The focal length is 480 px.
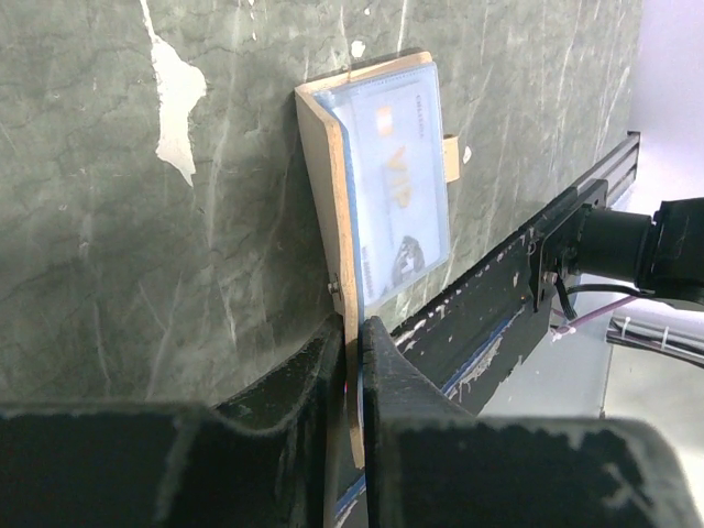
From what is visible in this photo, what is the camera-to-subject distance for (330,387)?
0.095 meters

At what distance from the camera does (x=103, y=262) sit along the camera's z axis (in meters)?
0.130

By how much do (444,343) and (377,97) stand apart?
161 millimetres

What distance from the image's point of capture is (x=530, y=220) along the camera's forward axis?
37.5 cm

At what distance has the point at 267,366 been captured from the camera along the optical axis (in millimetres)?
183

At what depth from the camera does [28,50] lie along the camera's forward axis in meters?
0.108

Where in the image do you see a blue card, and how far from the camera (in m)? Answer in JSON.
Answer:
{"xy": [394, 187], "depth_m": 0.205}

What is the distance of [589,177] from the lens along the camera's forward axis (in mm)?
475

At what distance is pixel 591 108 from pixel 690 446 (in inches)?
33.59

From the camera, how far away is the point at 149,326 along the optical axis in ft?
0.469

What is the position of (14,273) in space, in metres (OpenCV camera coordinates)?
(-0.079, 0.002, 0.115)

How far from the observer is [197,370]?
15.9 centimetres

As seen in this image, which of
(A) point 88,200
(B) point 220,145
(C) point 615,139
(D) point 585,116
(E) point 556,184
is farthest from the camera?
(C) point 615,139

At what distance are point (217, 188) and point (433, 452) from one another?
0.440ft

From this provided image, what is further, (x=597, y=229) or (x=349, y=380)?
(x=597, y=229)

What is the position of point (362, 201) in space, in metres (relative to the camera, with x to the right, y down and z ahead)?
(0.004, -0.025, 0.193)

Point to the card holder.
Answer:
(323,187)

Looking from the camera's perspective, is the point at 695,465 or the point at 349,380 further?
the point at 695,465

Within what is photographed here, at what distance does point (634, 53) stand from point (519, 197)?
0.341 m
